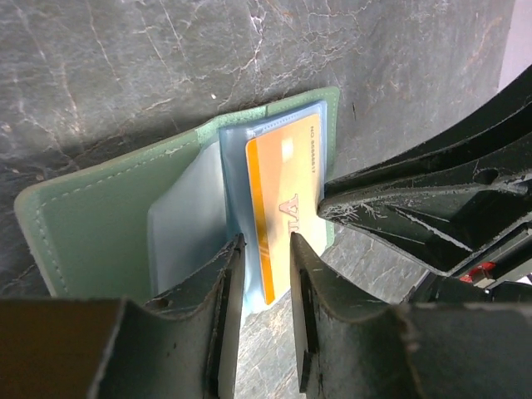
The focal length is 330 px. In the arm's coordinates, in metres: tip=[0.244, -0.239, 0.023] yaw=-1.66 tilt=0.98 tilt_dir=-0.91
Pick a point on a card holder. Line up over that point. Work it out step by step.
Card holder: pixel (81, 219)
Where the gripper would land: (261, 241)
Gap right in the picture ≈ -0.071 m
Gap up in the picture ≈ 0.026 m
Picture right, in the arm's axes = (cos(yaw), sin(yaw)) = (cos(-1.66), sin(-1.66)) = (-0.089, -0.996)
Picture up, in the arm's axes = (-sin(yaw), cos(yaw)) = (0.996, -0.089)
Move = gap right * picture right + gap up * picture up = -0.071 * (-0.089, -0.996) + 0.026 * (0.996, -0.089) = (0.032, 0.068) m
Goal = tip + move = (0.244, -0.239) + (0.032, 0.068) = (0.276, -0.171) m
Distance to move = sqrt(0.032^2 + 0.068^2) = 0.075 m
Lined up to begin with (within 0.02 m)? 0.075 >= 0.02, so no
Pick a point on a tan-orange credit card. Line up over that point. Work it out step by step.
Tan-orange credit card: pixel (283, 157)
Where the gripper would land: (261, 241)
Gap right in the picture ≈ 0.014 m
Gap up in the picture ≈ 0.037 m
Picture right, in the arm's axes = (cos(yaw), sin(yaw)) = (cos(-1.66), sin(-1.66)) = (-0.089, -0.996)
Picture up, in the arm's axes = (-sin(yaw), cos(yaw)) = (0.996, -0.089)
Move = gap right * picture right + gap up * picture up = 0.014 * (-0.089, -0.996) + 0.037 * (0.996, -0.089) = (0.036, -0.017) m
Goal = tip + move = (0.244, -0.239) + (0.036, -0.017) = (0.280, -0.256) m
Distance to move = sqrt(0.036^2 + (-0.017)^2) = 0.040 m
Lined up to begin with (within 0.02 m)? 0.040 >= 0.02, so no
